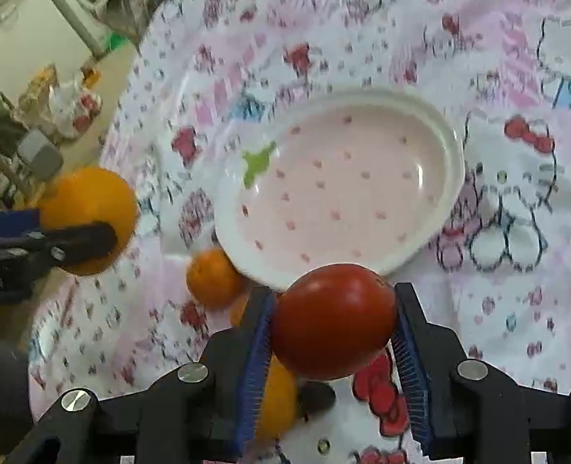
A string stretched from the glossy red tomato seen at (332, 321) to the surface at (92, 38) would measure 290.8 cm.
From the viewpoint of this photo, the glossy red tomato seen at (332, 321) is 9.8 cm away.
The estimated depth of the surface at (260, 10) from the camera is 50.0 cm.
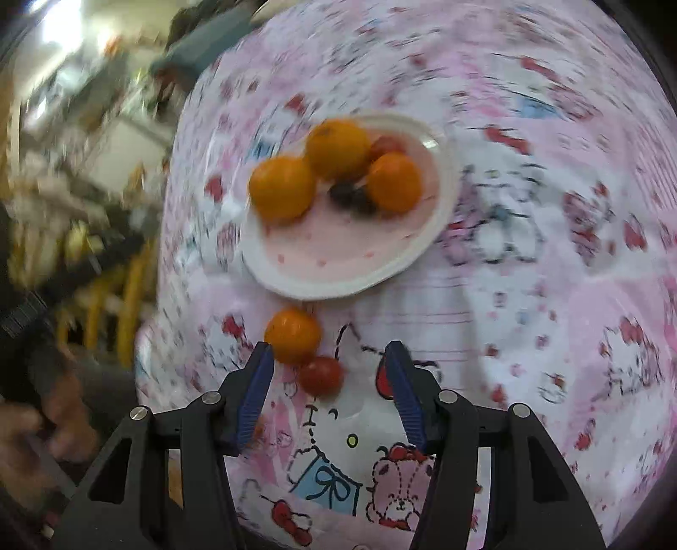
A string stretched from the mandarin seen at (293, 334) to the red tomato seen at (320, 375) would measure 3.4 cm.
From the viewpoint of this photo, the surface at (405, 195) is 17.3 cm away.
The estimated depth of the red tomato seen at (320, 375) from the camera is 16.7 cm.
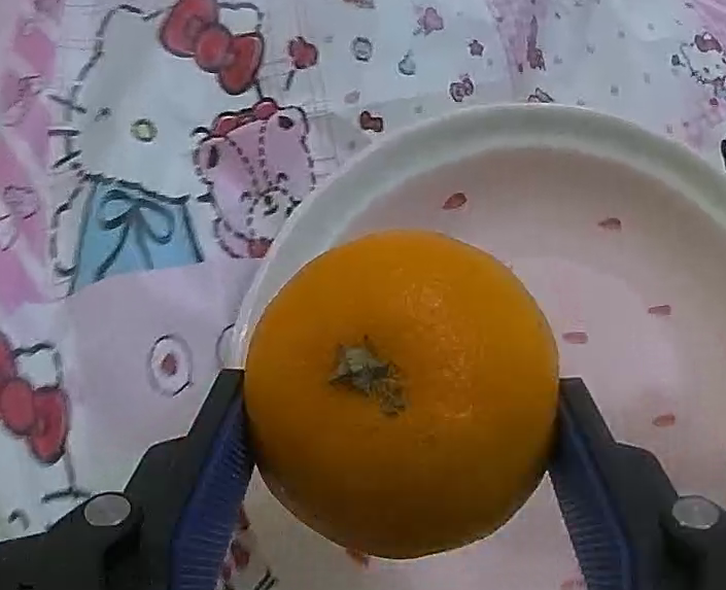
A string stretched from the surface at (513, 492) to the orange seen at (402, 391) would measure 2.7 cm.
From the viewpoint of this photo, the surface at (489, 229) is 22.2 cm away.
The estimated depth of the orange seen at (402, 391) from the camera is 9.7 cm.
